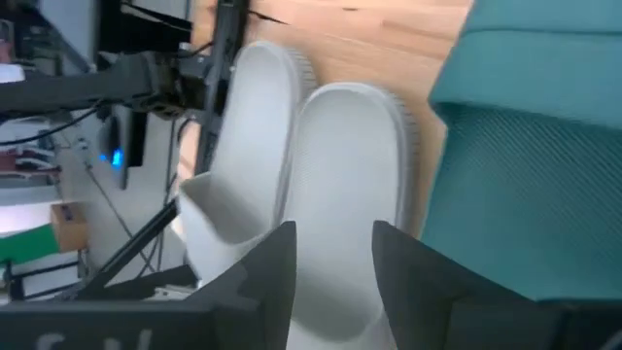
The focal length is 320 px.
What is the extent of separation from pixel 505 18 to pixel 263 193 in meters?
0.184

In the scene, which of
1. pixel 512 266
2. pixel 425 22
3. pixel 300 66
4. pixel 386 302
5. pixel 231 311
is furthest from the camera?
pixel 425 22

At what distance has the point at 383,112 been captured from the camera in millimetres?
165

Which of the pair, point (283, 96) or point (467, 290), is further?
point (283, 96)

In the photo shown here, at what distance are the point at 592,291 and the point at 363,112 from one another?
122 mm

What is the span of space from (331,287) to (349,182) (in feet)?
0.225

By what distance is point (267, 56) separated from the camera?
0.223 m

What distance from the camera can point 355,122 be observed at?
0.178m

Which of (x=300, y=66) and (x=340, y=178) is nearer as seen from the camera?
(x=340, y=178)

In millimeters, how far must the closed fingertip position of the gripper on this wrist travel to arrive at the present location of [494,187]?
74

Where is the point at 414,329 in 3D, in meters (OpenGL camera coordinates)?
(0.025, -0.036, -0.075)

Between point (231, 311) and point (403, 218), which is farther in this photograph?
point (403, 218)

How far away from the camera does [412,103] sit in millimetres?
181

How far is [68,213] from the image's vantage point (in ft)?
15.286

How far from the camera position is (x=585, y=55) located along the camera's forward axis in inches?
3.34

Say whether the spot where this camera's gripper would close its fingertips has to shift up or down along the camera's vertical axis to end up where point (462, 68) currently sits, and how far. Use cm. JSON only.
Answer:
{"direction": "up", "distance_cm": 5.7}

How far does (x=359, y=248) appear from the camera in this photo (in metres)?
0.187

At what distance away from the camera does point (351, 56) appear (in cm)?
20.9

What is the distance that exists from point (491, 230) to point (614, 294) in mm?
42

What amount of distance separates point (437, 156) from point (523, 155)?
50 mm

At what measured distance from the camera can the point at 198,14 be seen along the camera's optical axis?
0.610 m

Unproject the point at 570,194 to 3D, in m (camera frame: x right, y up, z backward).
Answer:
(0.097, -0.007, -0.116)

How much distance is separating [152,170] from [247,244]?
119.94 inches

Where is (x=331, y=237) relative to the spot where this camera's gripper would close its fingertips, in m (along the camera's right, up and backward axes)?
(0.004, -0.020, -0.093)

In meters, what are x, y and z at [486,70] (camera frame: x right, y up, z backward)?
(0.059, 0.035, -0.103)

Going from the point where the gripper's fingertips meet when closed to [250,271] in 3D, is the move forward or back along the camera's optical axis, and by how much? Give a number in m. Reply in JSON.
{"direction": "back", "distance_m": 0.041}

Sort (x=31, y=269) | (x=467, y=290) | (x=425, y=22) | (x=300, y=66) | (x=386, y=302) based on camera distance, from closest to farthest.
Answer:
(x=467, y=290)
(x=386, y=302)
(x=300, y=66)
(x=425, y=22)
(x=31, y=269)
